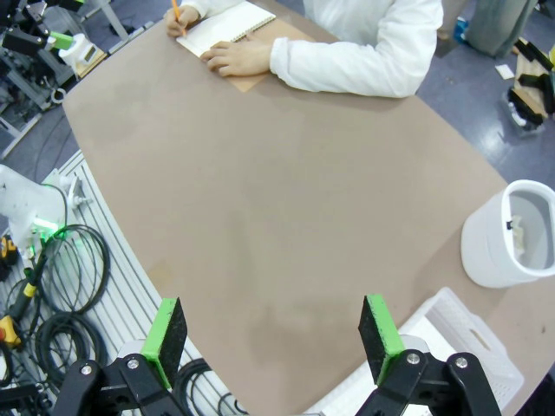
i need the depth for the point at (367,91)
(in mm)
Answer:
534 mm.
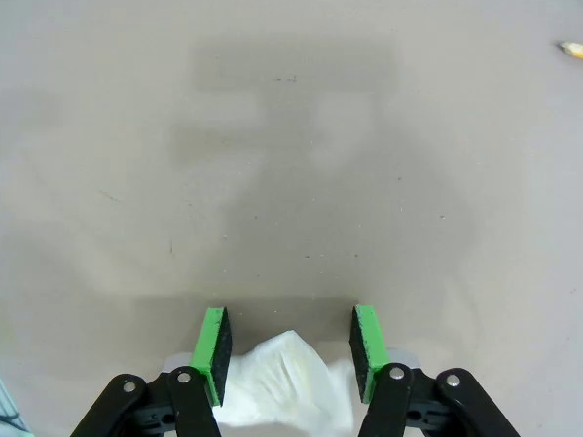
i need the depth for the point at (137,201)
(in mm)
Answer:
137 mm.
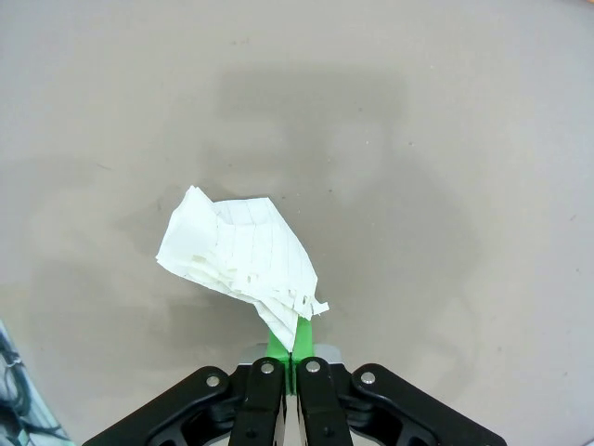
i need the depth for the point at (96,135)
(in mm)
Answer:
137 mm.
